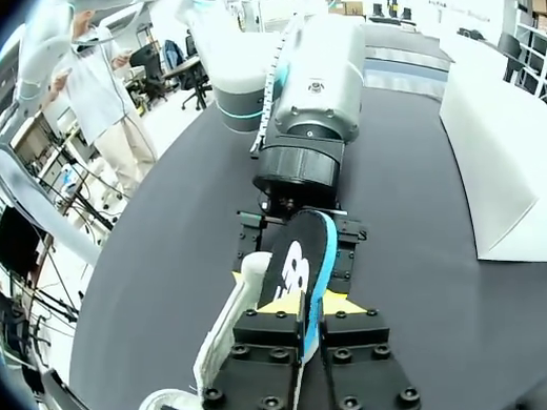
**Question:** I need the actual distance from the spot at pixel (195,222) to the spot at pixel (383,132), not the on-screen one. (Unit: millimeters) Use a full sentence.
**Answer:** As the crow flies, the spot at pixel (195,222) to the spot at pixel (383,132) is 384 mm.

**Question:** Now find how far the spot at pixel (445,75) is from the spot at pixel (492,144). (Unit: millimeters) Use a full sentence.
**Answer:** In the real scene, the spot at pixel (492,144) and the spot at pixel (445,75) are separated by 769 mm, point to point.

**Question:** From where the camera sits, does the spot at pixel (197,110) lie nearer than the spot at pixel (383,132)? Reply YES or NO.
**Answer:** NO

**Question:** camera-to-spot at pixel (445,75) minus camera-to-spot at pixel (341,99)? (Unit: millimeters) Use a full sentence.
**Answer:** Relative to the spot at pixel (341,99), the spot at pixel (445,75) is further back by 402 mm.

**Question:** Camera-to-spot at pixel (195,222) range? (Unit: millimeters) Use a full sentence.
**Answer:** In camera coordinates, the spot at pixel (195,222) has a depth of 351 mm.

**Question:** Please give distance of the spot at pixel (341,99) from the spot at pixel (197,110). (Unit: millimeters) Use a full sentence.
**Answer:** Going straight from the spot at pixel (341,99) to the spot at pixel (197,110) covers 2848 mm.

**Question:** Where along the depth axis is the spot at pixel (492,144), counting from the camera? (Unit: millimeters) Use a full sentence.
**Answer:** The camera's distance to the spot at pixel (492,144) comes out to 169 mm.

